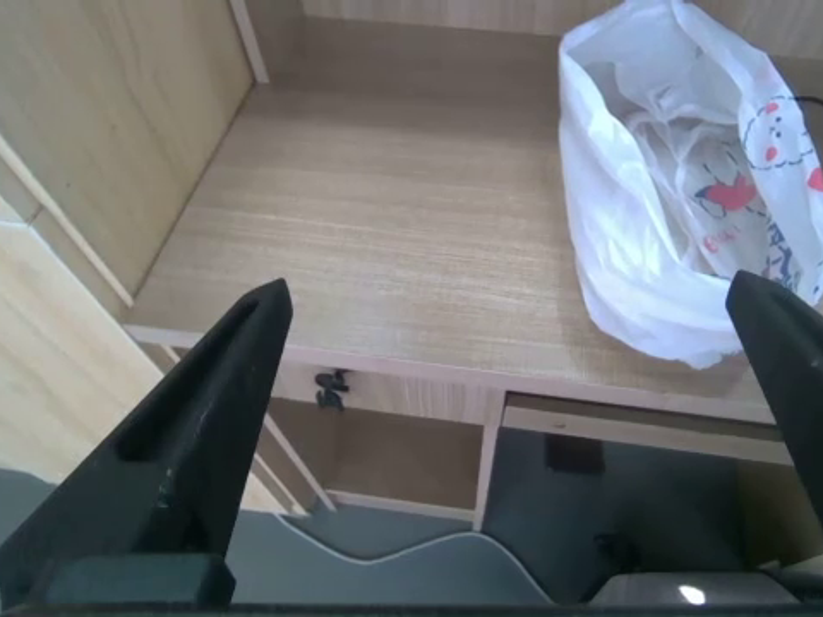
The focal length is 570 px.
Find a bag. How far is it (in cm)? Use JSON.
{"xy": [700, 203], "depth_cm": 52.0}
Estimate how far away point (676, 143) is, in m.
0.556
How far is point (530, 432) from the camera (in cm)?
112.9
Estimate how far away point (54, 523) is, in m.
0.072
